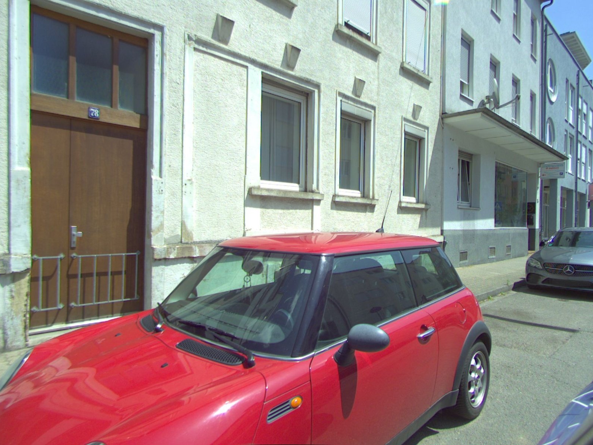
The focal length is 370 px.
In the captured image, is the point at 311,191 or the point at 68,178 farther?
the point at 311,191

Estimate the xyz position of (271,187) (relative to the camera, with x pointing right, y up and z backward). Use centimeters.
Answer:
(-43, 59, -636)

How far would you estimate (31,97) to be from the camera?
3.93 m

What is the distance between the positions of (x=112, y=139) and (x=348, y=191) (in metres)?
4.69

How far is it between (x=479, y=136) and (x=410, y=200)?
4.38 m

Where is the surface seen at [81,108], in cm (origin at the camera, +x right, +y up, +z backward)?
(-253, 129, -426)

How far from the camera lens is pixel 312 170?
6820 mm

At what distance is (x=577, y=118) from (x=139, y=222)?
2641 centimetres

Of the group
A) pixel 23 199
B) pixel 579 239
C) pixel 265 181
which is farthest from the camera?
pixel 579 239

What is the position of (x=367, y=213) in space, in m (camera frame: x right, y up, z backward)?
(1.51, 0.18, -7.93)

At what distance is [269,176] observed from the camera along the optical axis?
693cm

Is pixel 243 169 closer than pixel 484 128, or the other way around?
pixel 243 169

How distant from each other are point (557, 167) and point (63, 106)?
18517 millimetres

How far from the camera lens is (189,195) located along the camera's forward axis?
199 inches

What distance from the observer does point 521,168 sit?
17185 mm

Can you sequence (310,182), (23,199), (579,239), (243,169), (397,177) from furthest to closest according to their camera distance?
(579,239), (397,177), (310,182), (243,169), (23,199)

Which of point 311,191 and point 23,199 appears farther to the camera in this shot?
point 311,191

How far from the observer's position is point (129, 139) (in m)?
4.66

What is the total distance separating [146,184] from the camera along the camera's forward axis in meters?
4.81

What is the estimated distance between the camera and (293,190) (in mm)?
6312

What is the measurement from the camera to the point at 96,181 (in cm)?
443

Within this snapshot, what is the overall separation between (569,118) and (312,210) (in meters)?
21.1

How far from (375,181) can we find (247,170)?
3416 mm
